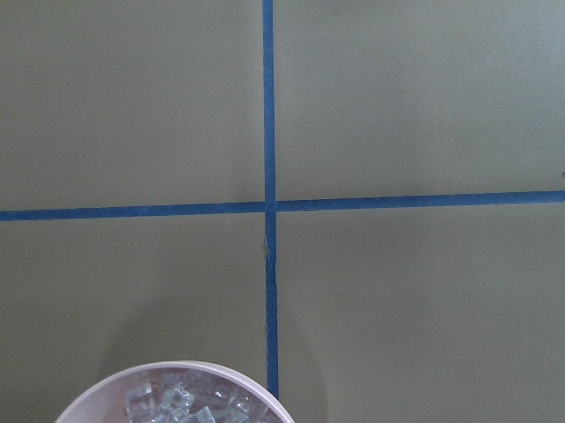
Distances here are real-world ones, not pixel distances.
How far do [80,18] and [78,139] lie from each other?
0.130 m

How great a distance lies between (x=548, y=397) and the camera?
33.9 centimetres

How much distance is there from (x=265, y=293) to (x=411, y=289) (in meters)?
0.130

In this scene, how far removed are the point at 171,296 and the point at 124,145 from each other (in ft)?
0.507

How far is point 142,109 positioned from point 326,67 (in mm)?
185

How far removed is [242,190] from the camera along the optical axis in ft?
1.260

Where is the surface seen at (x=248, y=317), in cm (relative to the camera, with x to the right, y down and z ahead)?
(-3.2, 9.7, 36.8)

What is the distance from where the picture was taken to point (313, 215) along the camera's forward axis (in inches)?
14.78

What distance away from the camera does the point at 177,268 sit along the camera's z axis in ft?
1.245

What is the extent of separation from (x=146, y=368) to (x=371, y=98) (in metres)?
0.296

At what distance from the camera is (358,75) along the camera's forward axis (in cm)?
38.9

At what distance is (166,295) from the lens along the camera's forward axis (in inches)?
14.85

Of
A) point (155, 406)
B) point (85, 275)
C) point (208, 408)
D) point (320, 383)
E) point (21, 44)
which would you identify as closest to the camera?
point (208, 408)

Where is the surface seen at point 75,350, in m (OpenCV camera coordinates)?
(-0.193, 0.130, 0.378)

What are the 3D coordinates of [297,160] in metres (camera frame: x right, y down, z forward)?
(0.013, -0.046, 0.383)

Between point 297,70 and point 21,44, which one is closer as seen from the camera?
point 297,70

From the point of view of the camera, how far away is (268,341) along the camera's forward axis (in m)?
0.364

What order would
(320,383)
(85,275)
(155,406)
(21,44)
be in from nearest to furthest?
(155,406) → (320,383) → (85,275) → (21,44)

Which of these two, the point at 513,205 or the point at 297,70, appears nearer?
the point at 513,205

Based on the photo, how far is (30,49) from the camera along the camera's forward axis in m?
0.423

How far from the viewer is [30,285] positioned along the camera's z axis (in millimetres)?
390

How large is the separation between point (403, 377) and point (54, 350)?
12.55 inches
